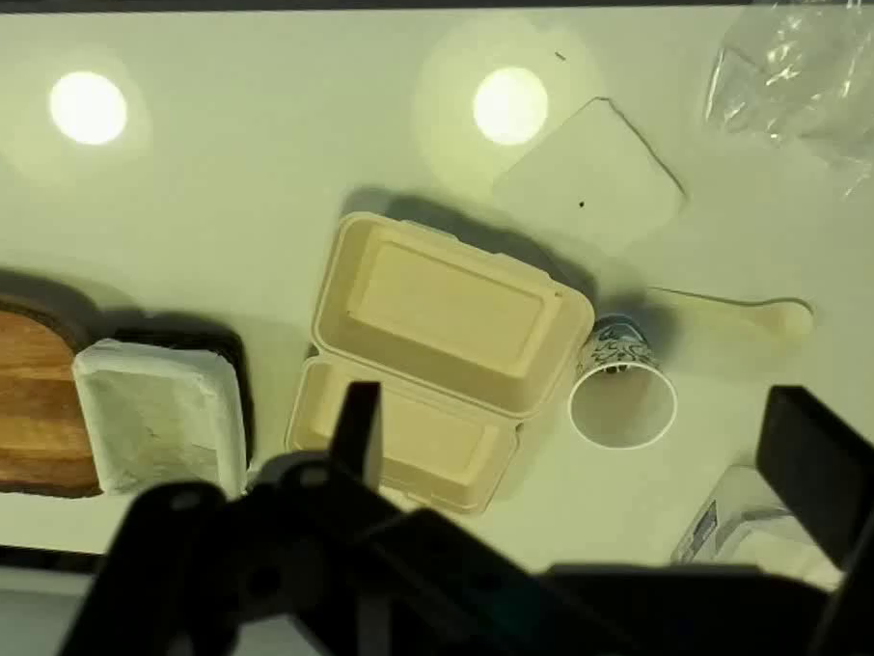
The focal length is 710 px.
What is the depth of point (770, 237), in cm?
60.3
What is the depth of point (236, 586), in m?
0.112
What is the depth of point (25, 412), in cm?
77.5
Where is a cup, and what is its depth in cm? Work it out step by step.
Location: (621, 397)
Endpoints: (586, 341), (646, 446)
Span in the image = √((646 - 586)² + (446 - 341)²) = 121 px
Real span ≈ 10.1 cm
Depth = focal length · real span / span in the image = 710 · 10.1 / 121 = 59.3 cm
